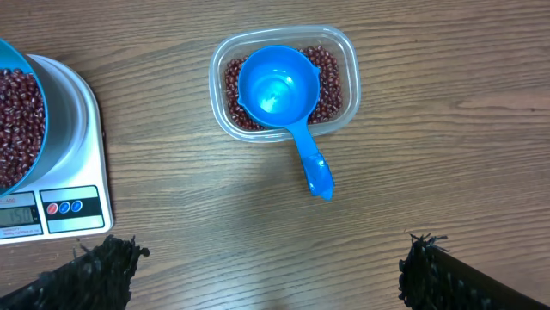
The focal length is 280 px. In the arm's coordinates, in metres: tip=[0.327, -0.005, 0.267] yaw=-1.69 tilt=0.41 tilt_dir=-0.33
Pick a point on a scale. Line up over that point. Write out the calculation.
Scale: pixel (58, 207)
Where the gripper would land: (254, 173)
Error right in the picture ≈ -0.240 m
Error up in the picture ≈ -0.040 m
Picture right, in the arm's axes = (cos(yaw), sin(yaw)) = (cos(-1.69), sin(-1.69)) = (-0.119, -0.993)
Picture up, in the arm's axes = (-sin(yaw), cos(yaw)) = (0.993, -0.119)
Move = error right · picture right + error up · picture up = -0.240 · (-0.119, -0.993) + (-0.040) · (0.993, -0.119) = (-0.011, 0.243) m
Goal = tip + move = (0.327, -0.005) + (-0.011, 0.243) = (0.316, 0.238) m
Distance to move = √((-0.011)² + 0.243²) = 0.243 m
Lined up before moving (within 0.02 m)? 0.243 ≥ 0.02, so no
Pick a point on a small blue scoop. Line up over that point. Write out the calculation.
Small blue scoop: pixel (279, 87)
Where the gripper would land: (254, 173)
Error right in the picture ≈ 0.028 m
Error up in the picture ≈ 0.107 m
Picture right, in the arm's axes = (cos(yaw), sin(yaw)) = (cos(-1.69), sin(-1.69)) = (-0.119, -0.993)
Picture up, in the arm's axes = (-sin(yaw), cos(yaw)) = (0.993, -0.119)
Move = error right · picture right + error up · picture up = 0.028 · (-0.119, -0.993) + 0.107 · (0.993, -0.119) = (0.103, -0.041) m
Goal = tip + move = (0.327, -0.005) + (0.103, -0.041) = (0.430, -0.046) m
Distance to move = √(0.103² + (-0.041)²) = 0.111 m
Lined up before moving (within 0.02 m)? 0.111 ≥ 0.02, so no
